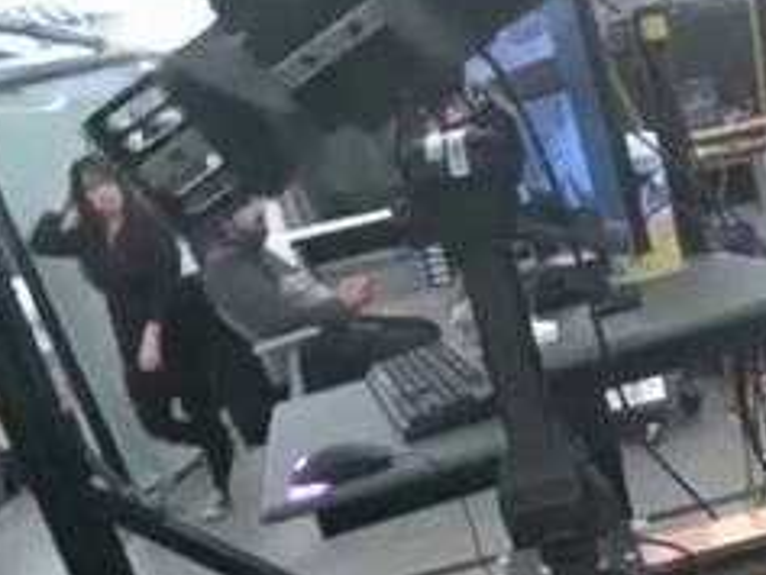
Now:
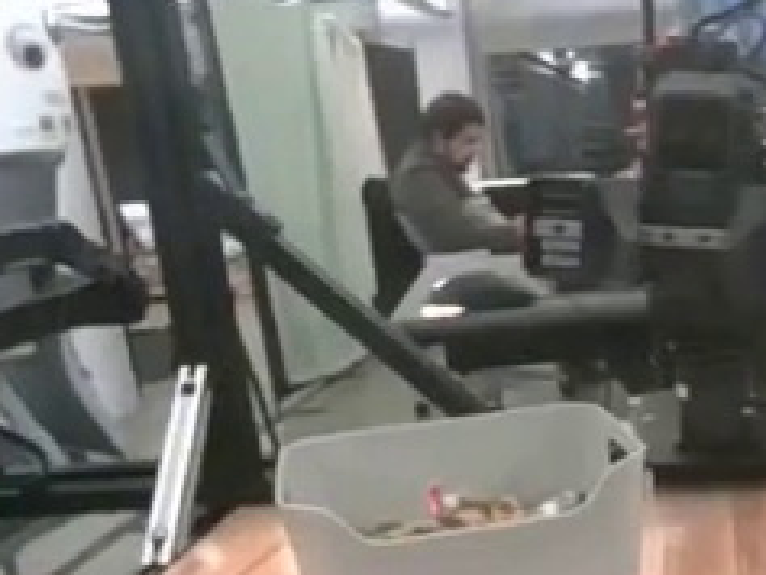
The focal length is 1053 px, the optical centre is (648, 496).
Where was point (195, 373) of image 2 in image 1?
out of view
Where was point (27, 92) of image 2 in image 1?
out of view
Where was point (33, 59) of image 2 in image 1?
out of view
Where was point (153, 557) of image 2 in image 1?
out of view
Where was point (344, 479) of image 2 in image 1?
out of view
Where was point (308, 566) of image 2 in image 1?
out of view
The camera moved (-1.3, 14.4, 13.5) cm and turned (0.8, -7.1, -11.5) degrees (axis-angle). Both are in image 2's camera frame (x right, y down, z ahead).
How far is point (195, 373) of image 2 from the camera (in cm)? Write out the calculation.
Same point in image 1: out of view, so can't triangulate
Estimated depth: about 74.8 cm
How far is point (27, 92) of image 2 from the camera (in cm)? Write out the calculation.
Same point in image 1: out of view, so can't triangulate
Estimated depth: about 399.0 cm
